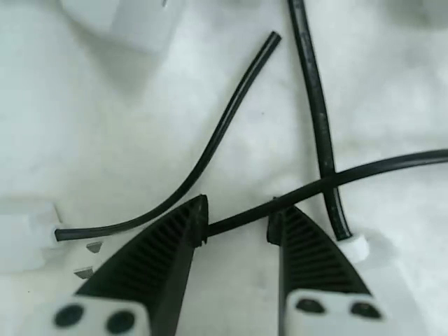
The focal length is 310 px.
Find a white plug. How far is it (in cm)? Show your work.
Pixel: (29, 222)
Edges: (31, 200), (31, 269)
Size in pixels = 269 - 200 = 69 px
True size: about 3.2 cm
Depth = focal length * true size / size in pixels = 310 * 3.2 / 69 = 14.4 cm
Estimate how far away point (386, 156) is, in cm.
10.6
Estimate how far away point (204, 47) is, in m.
0.11
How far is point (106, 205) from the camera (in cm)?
14.2
